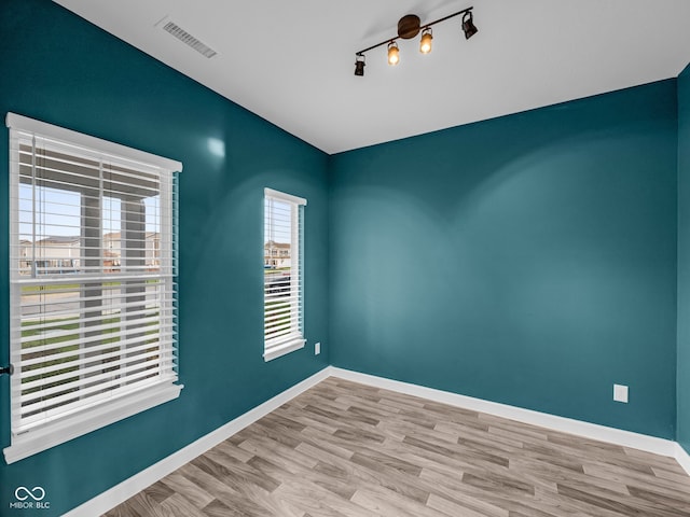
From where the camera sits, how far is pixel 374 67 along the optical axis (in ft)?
7.02

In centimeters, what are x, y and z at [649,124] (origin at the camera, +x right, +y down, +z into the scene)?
(231, -102, 231)

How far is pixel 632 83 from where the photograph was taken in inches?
90.8

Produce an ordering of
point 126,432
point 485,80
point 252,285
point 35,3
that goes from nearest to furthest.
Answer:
point 35,3
point 126,432
point 485,80
point 252,285

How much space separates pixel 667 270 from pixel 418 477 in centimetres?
236

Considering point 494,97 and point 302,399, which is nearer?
point 494,97

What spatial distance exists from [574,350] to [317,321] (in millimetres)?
2484

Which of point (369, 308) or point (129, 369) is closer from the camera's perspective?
point (129, 369)

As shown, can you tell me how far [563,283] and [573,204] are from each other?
0.67 m

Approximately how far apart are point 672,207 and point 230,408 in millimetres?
3748

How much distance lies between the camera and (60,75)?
5.28 ft

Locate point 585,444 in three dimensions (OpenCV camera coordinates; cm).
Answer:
(190, 147, 240)

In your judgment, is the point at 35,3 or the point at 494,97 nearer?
the point at 35,3

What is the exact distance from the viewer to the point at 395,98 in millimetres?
2541

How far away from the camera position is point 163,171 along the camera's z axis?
6.92 feet

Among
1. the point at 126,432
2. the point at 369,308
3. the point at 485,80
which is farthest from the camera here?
the point at 369,308

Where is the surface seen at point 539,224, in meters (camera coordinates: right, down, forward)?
(1.71, -0.30, 2.67)

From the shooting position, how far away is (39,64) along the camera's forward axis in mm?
1537

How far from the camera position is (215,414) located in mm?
2402

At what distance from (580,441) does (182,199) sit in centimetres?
360

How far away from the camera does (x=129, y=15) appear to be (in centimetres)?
167

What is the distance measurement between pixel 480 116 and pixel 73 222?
3198 millimetres

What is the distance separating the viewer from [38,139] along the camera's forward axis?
5.04ft
